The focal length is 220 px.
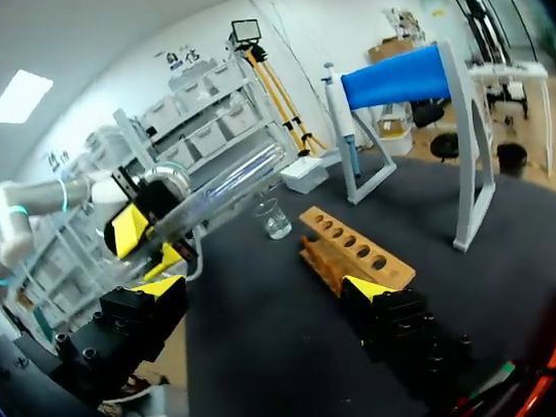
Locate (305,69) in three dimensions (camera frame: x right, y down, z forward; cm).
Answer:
(36.8, -173.6, 231.5)

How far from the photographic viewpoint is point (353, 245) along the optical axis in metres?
0.266

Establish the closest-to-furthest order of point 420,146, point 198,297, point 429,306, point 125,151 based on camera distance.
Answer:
point 429,306 < point 198,297 < point 125,151 < point 420,146

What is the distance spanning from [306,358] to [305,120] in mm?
2592

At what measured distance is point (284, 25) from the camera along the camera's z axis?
6.772ft

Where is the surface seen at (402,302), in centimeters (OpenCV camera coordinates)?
(4.9, 3.7, 7.0)

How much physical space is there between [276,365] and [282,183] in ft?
2.183

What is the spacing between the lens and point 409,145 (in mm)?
1926

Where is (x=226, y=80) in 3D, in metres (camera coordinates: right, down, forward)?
(-0.443, -1.121, 1.635)

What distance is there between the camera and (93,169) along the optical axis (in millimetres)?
1454

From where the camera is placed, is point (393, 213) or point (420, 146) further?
point (420, 146)

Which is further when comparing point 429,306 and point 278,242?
point 278,242

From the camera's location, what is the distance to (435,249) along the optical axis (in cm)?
27.0

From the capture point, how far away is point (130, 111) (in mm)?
1818

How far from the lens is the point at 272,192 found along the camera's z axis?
0.824 m

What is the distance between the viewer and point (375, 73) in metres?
0.270

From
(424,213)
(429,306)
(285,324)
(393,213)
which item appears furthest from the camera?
(393,213)

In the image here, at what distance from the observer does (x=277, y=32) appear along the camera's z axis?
2.068 meters

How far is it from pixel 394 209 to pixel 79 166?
2.337 m

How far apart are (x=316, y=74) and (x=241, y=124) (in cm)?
143.3

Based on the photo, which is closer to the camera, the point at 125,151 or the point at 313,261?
the point at 313,261

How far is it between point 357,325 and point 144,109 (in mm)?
2584

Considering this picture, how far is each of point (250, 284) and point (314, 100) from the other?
257.0 centimetres
